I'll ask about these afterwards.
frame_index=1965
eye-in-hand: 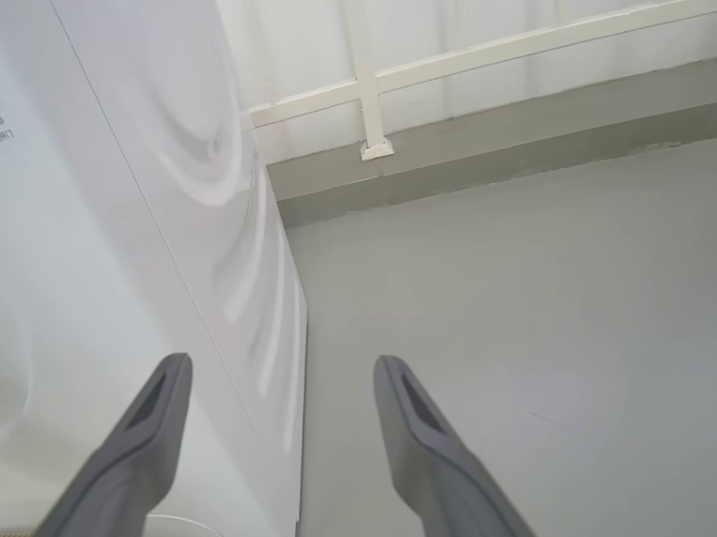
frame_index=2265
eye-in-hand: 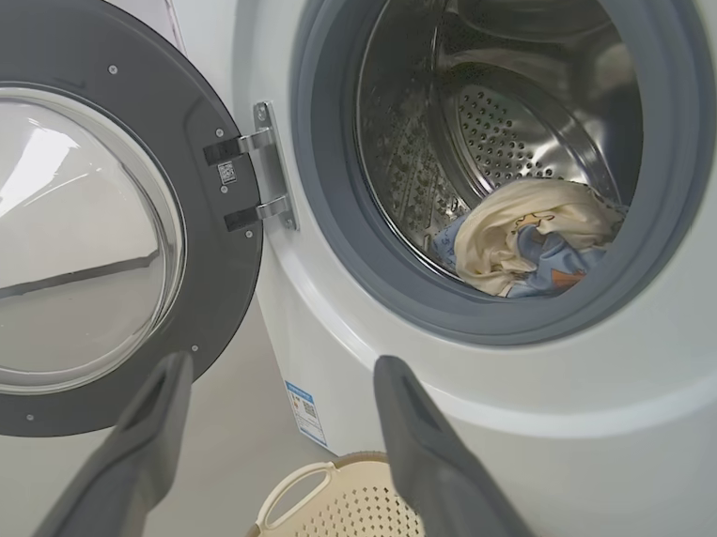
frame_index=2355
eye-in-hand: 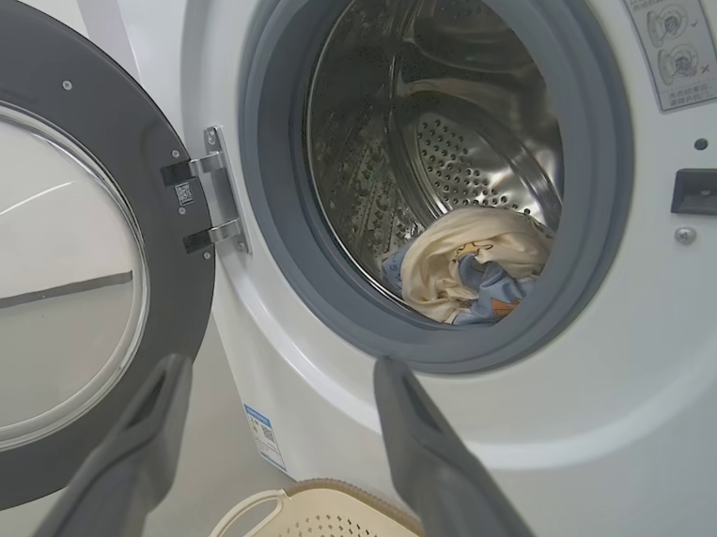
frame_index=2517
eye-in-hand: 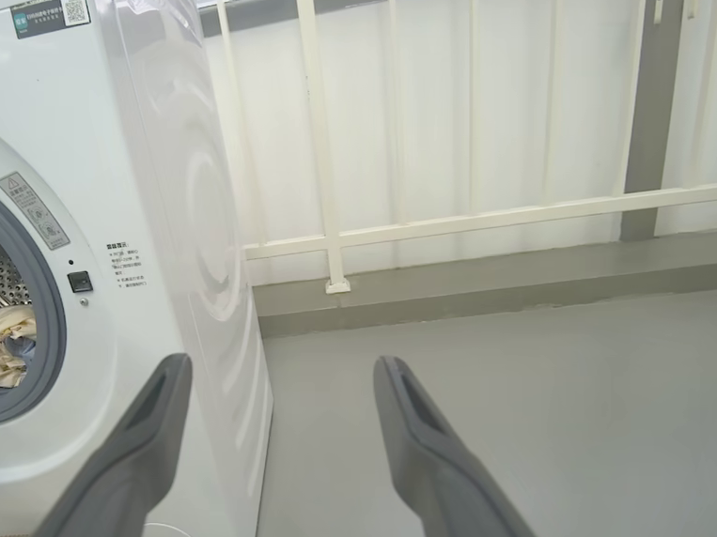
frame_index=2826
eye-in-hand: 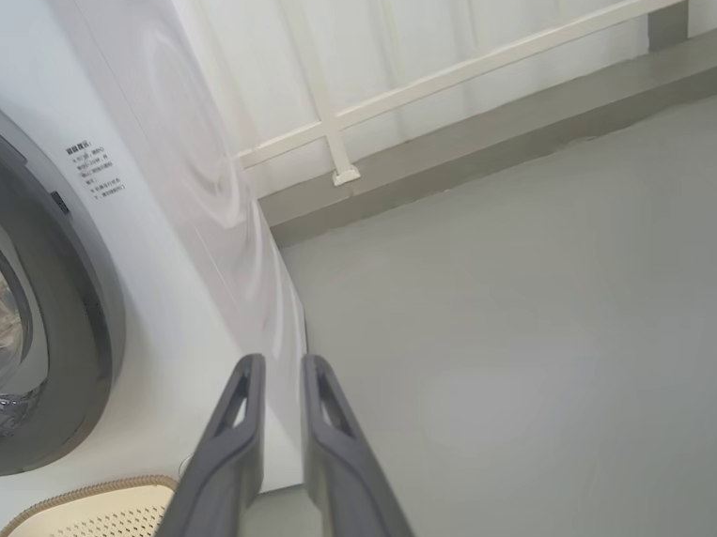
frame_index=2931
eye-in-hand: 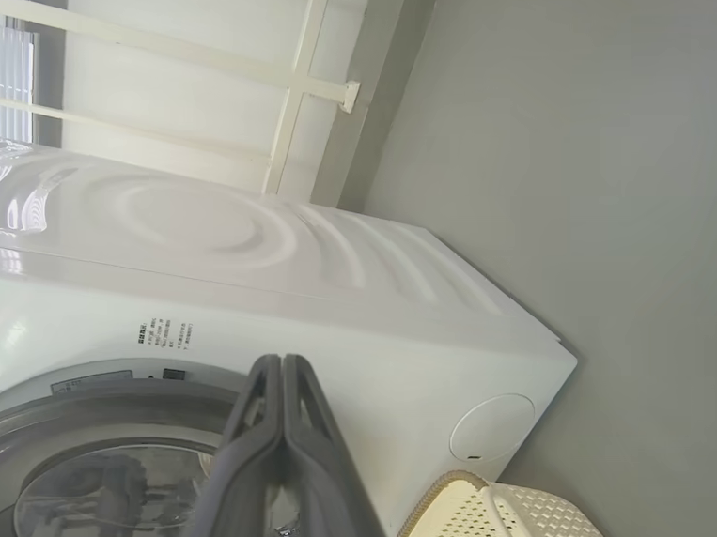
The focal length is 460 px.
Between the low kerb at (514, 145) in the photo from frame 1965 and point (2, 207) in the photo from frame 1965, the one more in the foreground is point (2, 207) in the photo from frame 1965.
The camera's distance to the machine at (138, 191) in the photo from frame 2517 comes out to 40.6 centimeters.
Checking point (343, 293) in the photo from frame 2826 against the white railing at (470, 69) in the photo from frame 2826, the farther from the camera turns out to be the white railing at (470, 69) in the photo from frame 2826.
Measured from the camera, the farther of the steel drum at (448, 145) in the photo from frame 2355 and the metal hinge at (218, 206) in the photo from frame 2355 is the steel drum.
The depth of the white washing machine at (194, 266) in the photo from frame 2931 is 46.8 centimeters.
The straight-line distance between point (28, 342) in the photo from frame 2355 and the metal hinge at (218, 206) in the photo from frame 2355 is 25.0 centimeters.
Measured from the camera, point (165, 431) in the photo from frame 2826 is 50.8 centimeters away.
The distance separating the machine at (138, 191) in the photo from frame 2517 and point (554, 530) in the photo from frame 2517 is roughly 71.2 centimeters.
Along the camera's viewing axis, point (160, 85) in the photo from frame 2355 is 48.7 centimeters out.
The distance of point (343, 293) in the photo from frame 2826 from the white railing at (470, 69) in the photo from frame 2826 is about 71.6 centimeters.
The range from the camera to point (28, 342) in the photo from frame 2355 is 41.3 centimeters.
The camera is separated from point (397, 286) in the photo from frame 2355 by 50.4 centimeters.
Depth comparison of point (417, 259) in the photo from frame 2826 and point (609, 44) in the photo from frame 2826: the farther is point (609, 44) in the photo from frame 2826.
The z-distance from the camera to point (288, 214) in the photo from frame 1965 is 110.3 centimeters.
